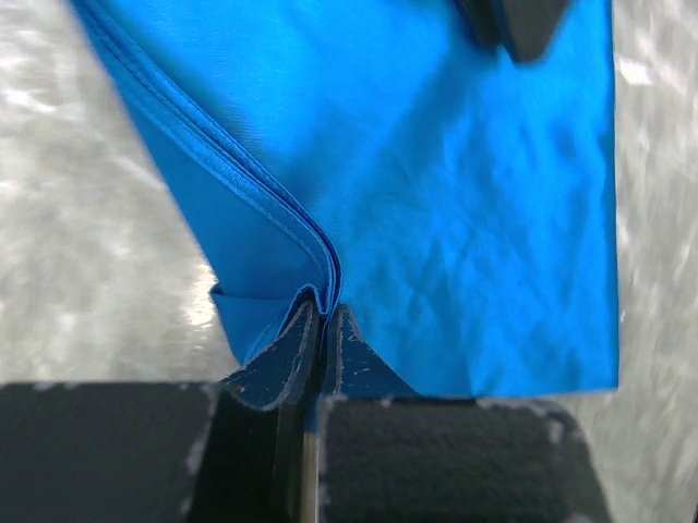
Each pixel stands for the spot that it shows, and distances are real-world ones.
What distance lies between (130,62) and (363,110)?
0.328 feet

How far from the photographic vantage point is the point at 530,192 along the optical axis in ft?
0.677

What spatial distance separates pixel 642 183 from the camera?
0.222 meters

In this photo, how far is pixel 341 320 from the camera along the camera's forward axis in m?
0.125

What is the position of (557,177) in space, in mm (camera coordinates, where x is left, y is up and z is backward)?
(-104, 43, -209)

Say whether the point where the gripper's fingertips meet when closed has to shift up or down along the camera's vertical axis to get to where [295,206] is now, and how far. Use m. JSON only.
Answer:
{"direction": "up", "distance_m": 0.042}

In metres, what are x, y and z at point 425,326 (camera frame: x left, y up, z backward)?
(-0.037, -0.029, -0.202)

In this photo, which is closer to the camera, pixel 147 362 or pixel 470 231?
pixel 147 362

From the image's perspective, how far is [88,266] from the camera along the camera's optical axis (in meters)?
0.177

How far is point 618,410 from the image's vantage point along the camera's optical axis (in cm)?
22.6

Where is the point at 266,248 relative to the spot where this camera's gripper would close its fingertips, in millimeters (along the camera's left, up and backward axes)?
(28, 24, -30)

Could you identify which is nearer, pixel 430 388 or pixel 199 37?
pixel 199 37

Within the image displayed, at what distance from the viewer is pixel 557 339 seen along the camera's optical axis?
0.702 ft

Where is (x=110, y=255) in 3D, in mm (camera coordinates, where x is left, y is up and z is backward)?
(100, 4, -178)

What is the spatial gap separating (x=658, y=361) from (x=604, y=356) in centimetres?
3.5

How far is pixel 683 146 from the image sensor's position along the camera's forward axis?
0.226m

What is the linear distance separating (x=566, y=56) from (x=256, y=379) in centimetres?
21.6

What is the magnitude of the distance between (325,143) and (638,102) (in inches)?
6.55

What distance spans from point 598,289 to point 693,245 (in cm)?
6.4

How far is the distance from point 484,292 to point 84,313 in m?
0.179

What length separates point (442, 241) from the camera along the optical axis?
20.2 cm

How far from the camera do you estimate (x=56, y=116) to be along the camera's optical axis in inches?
6.78

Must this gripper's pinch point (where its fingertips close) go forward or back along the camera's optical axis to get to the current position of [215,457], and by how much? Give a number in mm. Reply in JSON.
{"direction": "back", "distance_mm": 112}

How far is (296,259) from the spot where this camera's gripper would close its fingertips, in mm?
35

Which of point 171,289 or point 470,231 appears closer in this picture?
point 171,289
